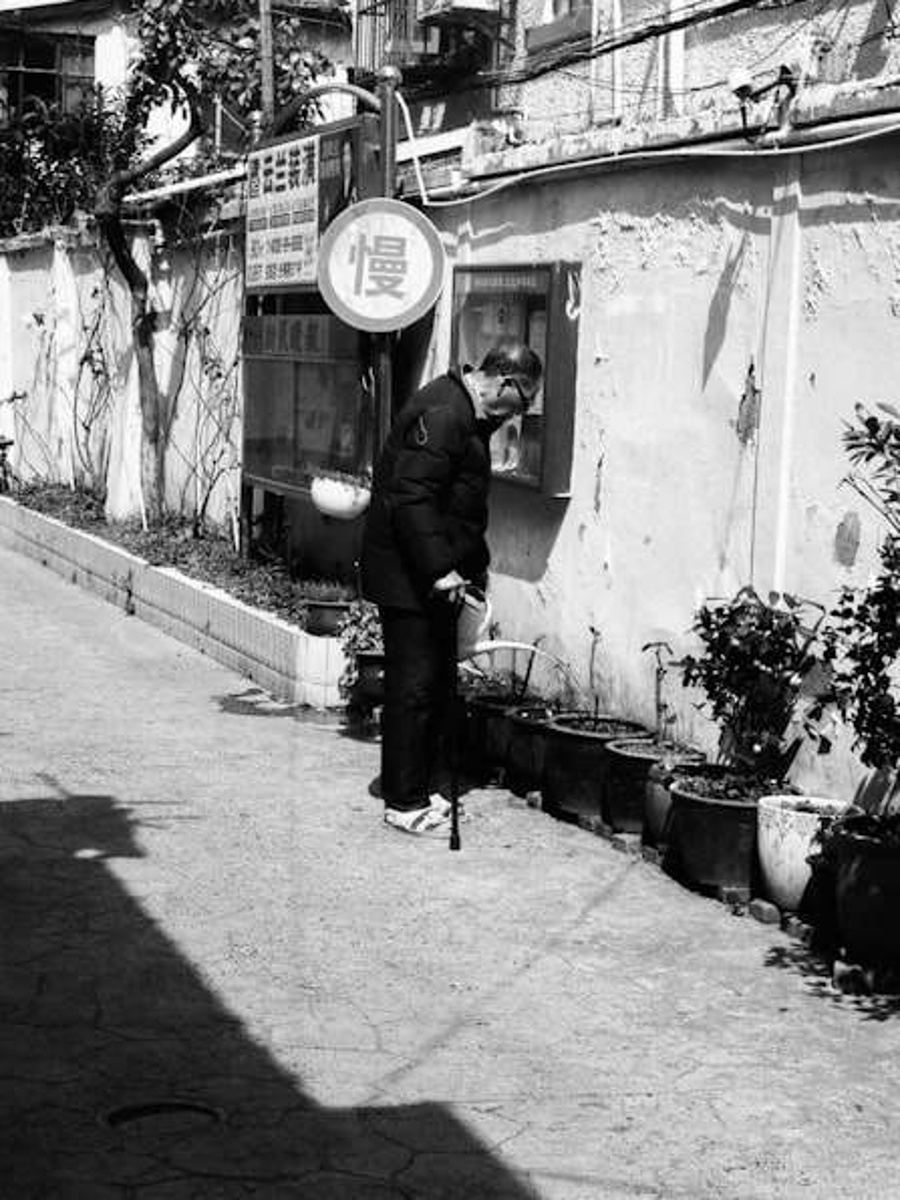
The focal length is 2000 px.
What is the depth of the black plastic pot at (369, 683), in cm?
1100.4
